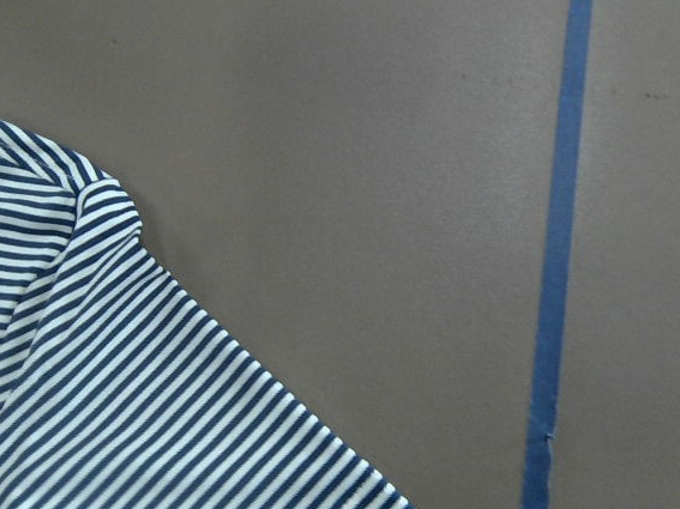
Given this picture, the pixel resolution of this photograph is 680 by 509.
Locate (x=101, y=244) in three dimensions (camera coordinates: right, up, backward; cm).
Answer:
(-10.1, 0.4, -23.4)

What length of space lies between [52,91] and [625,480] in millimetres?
301

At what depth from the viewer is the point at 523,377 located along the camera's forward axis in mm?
216

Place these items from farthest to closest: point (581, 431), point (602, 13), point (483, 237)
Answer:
point (602, 13) > point (483, 237) > point (581, 431)

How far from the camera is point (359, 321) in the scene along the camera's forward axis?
8.96 inches

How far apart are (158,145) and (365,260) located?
110mm

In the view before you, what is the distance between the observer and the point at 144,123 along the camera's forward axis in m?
0.260

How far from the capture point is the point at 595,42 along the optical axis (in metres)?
0.251

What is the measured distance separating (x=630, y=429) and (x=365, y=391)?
0.331ft

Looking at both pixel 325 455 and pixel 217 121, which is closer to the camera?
pixel 325 455

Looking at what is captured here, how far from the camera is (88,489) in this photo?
8.35 inches

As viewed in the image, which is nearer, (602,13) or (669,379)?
(669,379)

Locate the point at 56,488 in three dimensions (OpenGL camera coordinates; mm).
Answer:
(-109, -90, -212)

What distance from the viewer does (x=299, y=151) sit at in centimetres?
25.0

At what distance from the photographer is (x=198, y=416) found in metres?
0.219

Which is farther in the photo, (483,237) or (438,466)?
(483,237)

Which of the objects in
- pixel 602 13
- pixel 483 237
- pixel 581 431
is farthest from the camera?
pixel 602 13

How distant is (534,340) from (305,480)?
0.104 m

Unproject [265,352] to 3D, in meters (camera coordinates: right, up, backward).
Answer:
(-0.030, -0.040, -0.227)

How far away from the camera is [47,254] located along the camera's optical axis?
24.0cm

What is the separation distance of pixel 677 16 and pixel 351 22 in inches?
5.82

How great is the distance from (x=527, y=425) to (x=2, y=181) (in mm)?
251

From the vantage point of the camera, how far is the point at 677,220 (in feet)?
0.746
